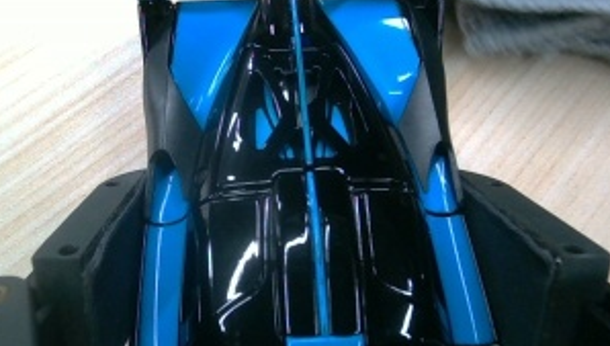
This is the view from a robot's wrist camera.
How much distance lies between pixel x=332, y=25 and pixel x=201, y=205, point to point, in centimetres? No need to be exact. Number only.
4
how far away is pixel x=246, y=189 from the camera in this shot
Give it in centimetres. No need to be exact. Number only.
8
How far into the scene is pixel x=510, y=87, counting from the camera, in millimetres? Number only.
137
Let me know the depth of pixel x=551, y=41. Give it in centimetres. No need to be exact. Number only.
14
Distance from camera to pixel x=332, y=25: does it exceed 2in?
yes
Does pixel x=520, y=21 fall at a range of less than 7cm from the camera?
no
